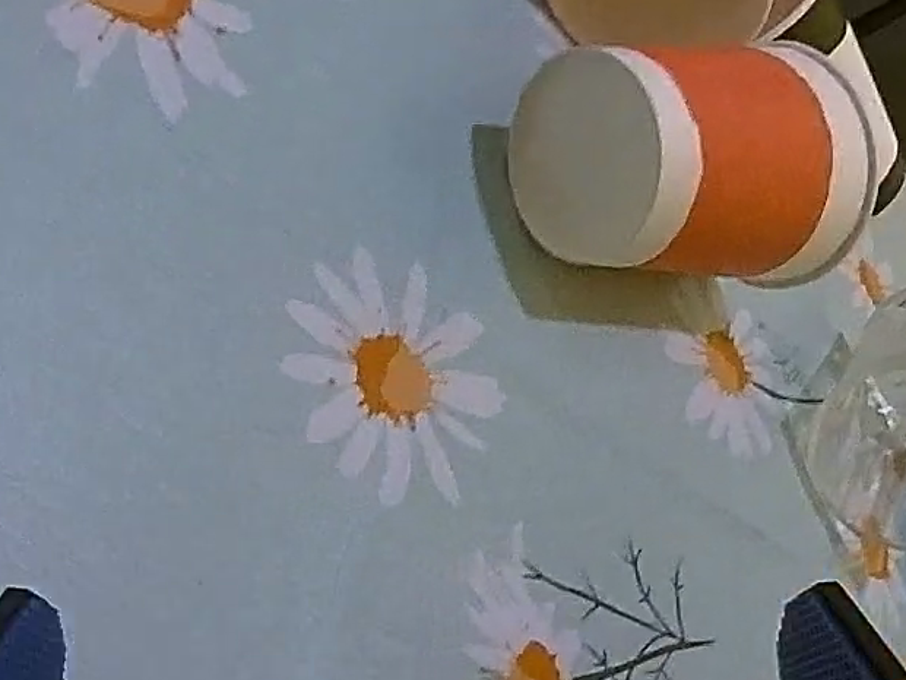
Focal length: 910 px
- Should a rope on the orange-sleeved cup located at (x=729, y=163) be pulled rightwards to centre it in the frame? Format: JSON
- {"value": "no"}
- Swinging the camera to the left, is the orange-sleeved cup lost from view later or earlier than the middle of the current shot? Format: JSON
- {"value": "earlier"}
